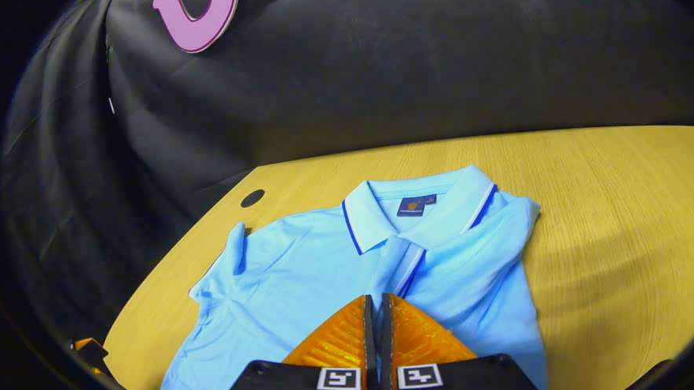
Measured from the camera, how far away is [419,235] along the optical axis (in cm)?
22.0

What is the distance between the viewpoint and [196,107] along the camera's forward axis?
44.1 cm

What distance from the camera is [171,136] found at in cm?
52.5

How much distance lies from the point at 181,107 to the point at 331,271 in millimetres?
524

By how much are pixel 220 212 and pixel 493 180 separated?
0.47 metres

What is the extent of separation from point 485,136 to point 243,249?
390mm

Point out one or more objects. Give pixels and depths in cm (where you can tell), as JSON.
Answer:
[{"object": "collar", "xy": [417, 202], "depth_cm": 27.0}, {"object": "table", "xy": [623, 211]}, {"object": "shirt", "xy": [268, 275], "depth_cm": 26.2}]

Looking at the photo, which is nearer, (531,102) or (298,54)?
(531,102)

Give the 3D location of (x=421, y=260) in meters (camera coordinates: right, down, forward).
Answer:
(0.056, 0.059, 0.184)

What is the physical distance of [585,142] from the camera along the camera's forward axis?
21.5 centimetres

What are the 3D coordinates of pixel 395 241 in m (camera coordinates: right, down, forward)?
(0.039, 0.043, 0.201)

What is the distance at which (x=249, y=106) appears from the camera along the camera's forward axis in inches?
16.21

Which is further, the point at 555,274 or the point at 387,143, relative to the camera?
the point at 387,143

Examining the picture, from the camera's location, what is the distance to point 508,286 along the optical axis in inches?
5.55

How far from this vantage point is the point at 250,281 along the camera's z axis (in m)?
0.26

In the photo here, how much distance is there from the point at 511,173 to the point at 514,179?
0.01 metres

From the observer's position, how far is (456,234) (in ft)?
0.67

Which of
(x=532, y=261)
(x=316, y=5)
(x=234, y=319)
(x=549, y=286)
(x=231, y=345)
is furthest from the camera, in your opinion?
(x=316, y=5)
